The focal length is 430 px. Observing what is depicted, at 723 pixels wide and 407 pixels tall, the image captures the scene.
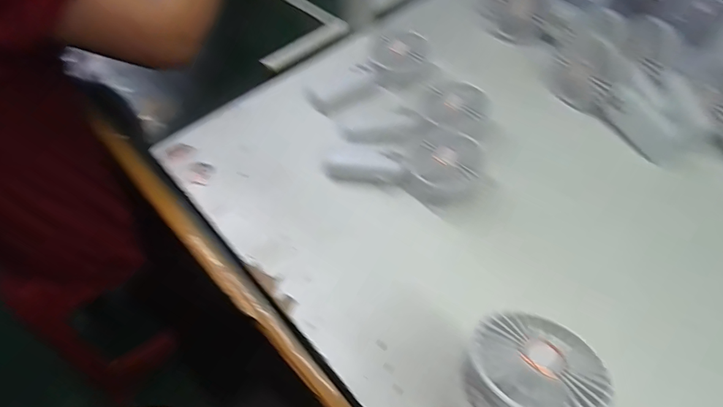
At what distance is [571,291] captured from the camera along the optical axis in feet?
1.814

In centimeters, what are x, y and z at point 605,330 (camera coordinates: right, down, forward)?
(28.5, 14.8, 50.5)

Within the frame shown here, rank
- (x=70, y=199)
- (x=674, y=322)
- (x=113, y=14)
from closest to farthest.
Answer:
(x=674, y=322) → (x=113, y=14) → (x=70, y=199)

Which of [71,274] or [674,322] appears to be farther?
[71,274]

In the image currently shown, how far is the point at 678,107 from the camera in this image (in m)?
0.552

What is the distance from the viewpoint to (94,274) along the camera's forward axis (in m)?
0.919

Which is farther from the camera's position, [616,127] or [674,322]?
[616,127]

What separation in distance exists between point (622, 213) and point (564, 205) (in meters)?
0.069

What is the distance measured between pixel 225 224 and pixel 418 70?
346 millimetres

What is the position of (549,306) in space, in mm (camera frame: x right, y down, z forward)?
(240, 132, 553)

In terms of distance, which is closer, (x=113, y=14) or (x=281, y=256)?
(x=281, y=256)

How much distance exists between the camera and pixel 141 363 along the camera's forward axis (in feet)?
3.422

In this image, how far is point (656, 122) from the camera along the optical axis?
0.557m

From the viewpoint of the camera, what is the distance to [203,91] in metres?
0.909

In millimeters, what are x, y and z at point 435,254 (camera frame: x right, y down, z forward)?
(106, 72, 618)

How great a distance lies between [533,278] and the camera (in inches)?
22.87

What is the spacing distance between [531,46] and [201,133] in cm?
53.4

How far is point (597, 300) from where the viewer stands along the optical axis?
1.743 ft

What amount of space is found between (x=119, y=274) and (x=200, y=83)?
459 mm

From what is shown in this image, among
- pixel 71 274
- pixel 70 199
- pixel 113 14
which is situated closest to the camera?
pixel 113 14

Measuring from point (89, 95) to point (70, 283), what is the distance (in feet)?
1.359

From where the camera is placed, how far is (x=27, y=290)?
833 millimetres

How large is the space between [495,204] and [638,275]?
197mm
